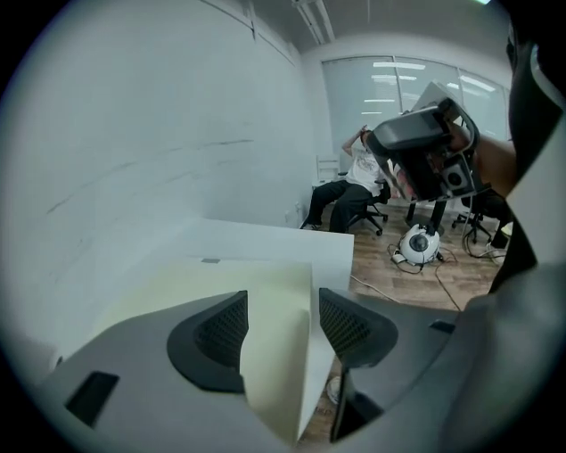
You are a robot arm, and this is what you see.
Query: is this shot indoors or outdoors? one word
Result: Indoors
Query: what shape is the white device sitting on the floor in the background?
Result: It's rounded, roughly like a dome or ball.
Query: What distance is the spot at (x=354, y=176) from the camera at, in meters? Leave out the unit.
Result: 1.224
Query: quick check: pixel (x=326, y=283) or pixel (x=299, y=175) closer to cam?
Result: pixel (x=326, y=283)
Query: Length of the straight line joining pixel (x=262, y=174) and the spot at (x=354, y=176), in meters? Leave out the unit.
Result: 0.934
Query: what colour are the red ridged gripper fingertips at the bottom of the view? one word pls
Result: Black
